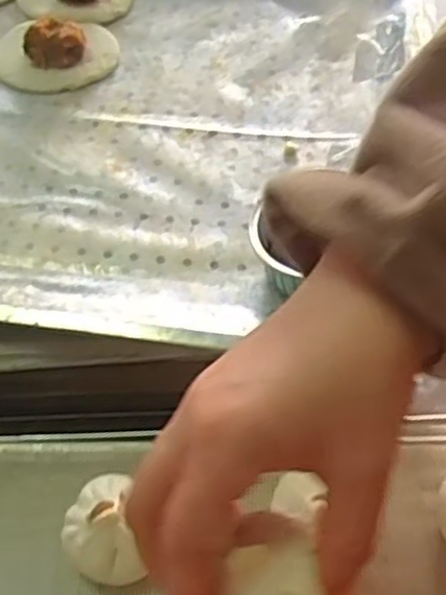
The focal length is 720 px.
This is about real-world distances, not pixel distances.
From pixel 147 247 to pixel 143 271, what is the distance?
0.019 m

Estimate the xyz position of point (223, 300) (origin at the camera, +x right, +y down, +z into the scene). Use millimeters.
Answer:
(-1, 2, 435)

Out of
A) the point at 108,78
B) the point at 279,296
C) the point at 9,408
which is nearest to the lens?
the point at 279,296

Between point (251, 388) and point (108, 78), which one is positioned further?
point (108, 78)

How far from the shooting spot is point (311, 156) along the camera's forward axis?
51.2 centimetres

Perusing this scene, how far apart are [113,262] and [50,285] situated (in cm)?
4.3

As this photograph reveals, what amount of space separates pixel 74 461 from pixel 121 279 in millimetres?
115

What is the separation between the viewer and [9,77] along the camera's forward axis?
547mm

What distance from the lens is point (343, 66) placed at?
56.0 cm

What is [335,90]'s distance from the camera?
54.4 cm

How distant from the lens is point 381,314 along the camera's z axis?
248 mm

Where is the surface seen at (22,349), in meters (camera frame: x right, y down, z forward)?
(-0.121, 0.031, 0.427)

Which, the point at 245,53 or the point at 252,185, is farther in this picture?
the point at 245,53

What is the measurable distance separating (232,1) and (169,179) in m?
0.194

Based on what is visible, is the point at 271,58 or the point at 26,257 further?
the point at 271,58

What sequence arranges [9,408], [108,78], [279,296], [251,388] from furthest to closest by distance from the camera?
[108,78]
[9,408]
[279,296]
[251,388]

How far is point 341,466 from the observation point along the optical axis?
246 millimetres

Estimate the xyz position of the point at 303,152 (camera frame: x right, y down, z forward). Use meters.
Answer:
(0.054, -0.098, 0.512)

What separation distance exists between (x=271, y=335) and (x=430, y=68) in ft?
0.368

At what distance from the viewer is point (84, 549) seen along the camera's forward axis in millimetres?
363

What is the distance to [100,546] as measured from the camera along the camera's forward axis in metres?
0.364

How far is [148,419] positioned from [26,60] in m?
0.283

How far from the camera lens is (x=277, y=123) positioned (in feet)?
1.742
